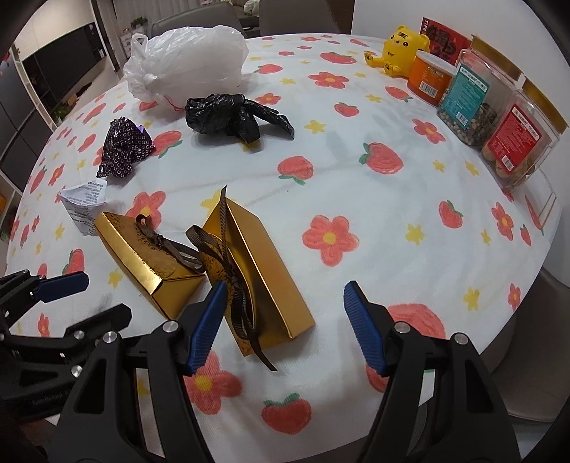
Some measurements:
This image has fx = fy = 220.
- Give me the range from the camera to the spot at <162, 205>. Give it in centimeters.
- 19.4 centimeters.
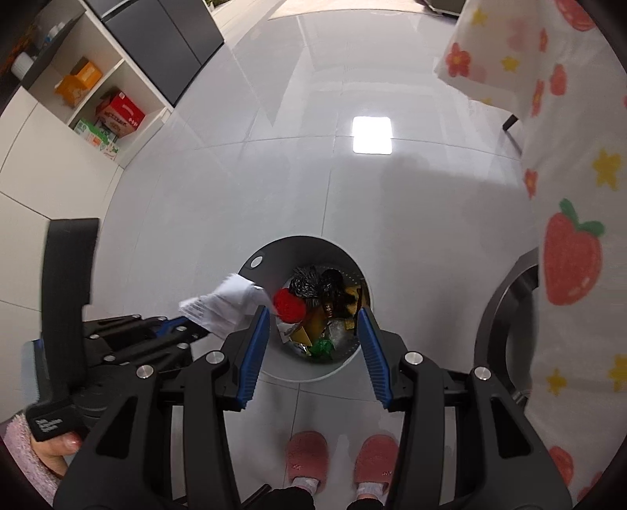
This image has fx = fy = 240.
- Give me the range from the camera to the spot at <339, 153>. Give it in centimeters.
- 41.4 centimeters.
